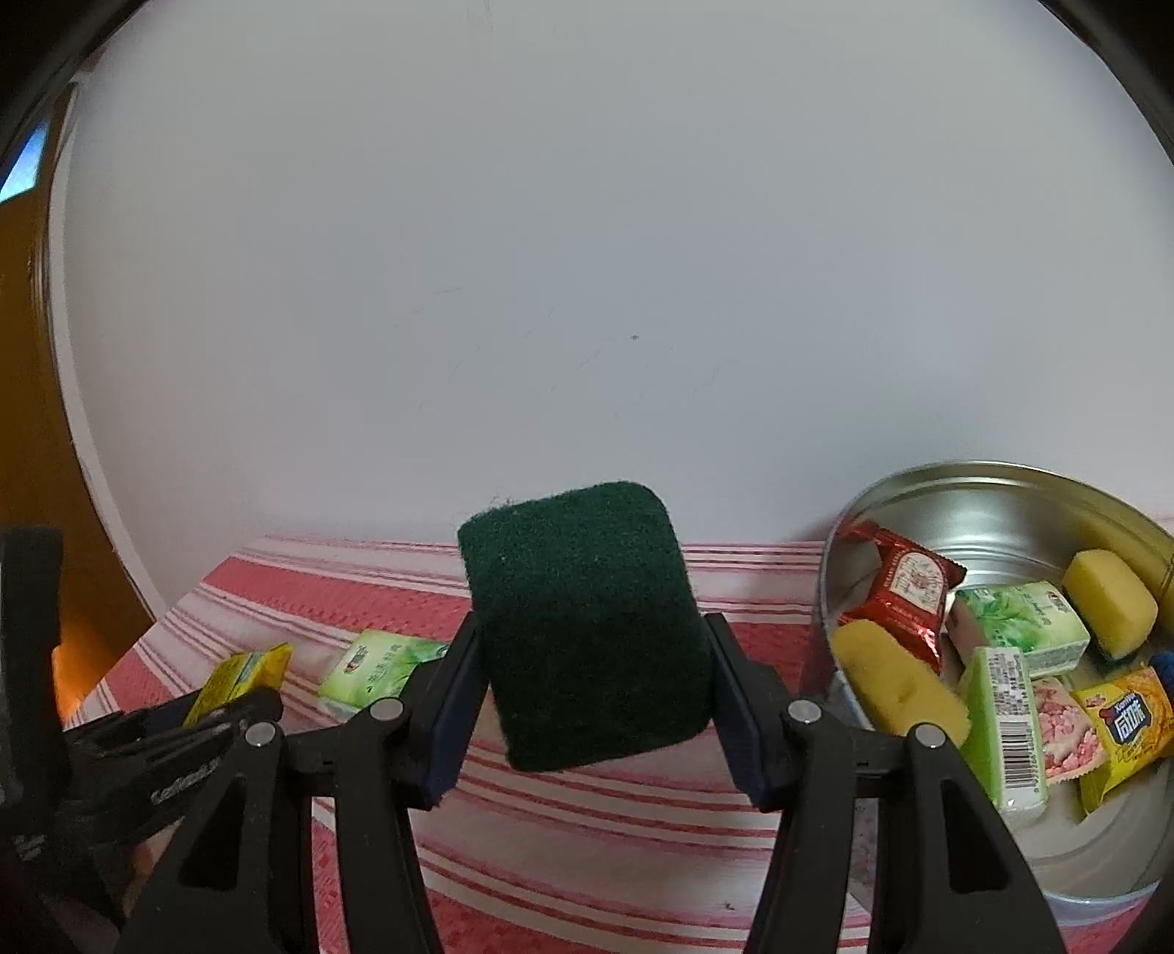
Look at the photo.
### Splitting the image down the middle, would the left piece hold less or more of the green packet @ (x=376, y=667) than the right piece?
more

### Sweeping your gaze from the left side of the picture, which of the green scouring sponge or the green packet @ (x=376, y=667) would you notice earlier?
the green packet

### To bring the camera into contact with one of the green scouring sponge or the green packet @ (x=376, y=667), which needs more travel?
the green packet

